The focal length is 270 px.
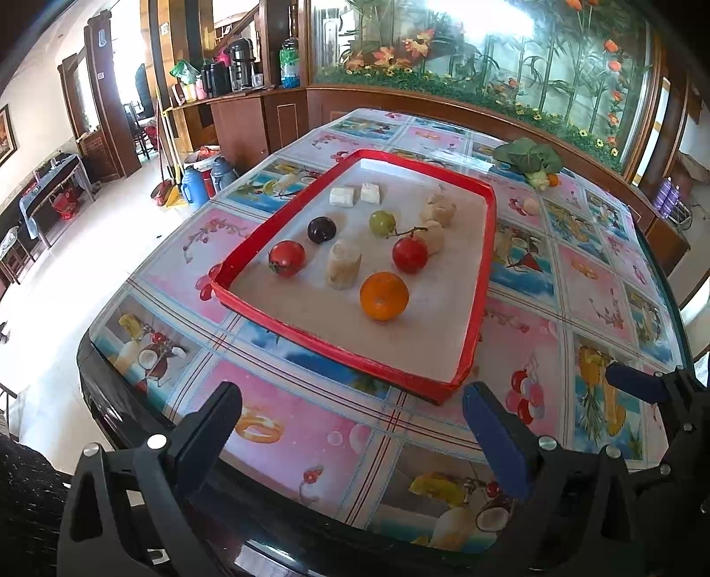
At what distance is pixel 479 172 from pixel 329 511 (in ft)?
1.63

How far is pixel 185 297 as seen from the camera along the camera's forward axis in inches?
8.62

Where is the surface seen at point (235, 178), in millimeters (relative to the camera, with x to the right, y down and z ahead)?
(-716, -789, 1451)

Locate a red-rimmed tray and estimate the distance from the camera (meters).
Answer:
(483, 284), 0.202 meters

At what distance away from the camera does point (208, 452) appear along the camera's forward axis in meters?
0.07

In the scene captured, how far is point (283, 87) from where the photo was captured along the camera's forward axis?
3.544ft

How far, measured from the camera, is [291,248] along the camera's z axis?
0.22m

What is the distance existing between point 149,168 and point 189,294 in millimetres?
3476

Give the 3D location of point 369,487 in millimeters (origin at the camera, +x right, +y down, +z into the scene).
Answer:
(11, 109, 137)

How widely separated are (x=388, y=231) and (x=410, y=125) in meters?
0.43

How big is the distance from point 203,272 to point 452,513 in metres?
0.29

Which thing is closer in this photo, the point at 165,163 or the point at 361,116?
the point at 361,116

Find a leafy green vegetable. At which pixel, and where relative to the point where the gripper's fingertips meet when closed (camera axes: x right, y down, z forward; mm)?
(528, 157), offset (322, -303, 233)

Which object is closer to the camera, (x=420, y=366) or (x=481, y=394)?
(x=481, y=394)

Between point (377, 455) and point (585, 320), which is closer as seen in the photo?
point (377, 455)

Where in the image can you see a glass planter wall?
(510, 66)

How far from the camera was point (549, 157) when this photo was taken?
0.36 m

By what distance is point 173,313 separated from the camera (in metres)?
0.21

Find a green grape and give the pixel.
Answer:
[382, 223]

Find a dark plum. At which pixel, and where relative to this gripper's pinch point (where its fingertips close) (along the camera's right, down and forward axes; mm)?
(321, 230), offset (-27, -105, 118)

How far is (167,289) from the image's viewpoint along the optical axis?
222mm

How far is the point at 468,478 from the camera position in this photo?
0.450ft
